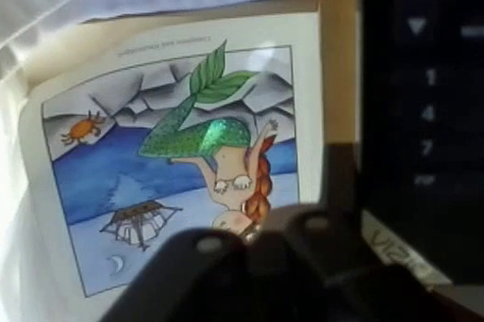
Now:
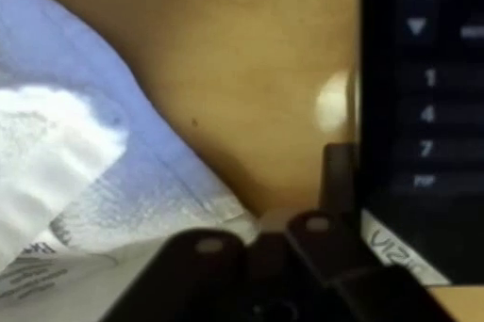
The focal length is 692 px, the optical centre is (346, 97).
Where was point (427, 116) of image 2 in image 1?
moved
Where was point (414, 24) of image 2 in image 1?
moved
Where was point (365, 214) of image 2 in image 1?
moved
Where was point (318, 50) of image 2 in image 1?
out of view
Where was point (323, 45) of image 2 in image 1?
out of view
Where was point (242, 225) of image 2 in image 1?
out of view
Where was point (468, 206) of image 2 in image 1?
moved
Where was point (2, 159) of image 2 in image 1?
out of view
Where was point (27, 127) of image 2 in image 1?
out of view
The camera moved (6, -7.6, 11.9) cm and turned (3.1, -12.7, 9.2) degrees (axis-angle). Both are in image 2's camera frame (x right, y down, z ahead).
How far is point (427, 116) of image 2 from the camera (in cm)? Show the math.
Match in image 1: it moved, so can't triangulate
Depth ≈ 13.3 cm
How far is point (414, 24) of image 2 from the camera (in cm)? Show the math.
Match in image 1: it moved, so can't triangulate
Depth ≈ 12.6 cm
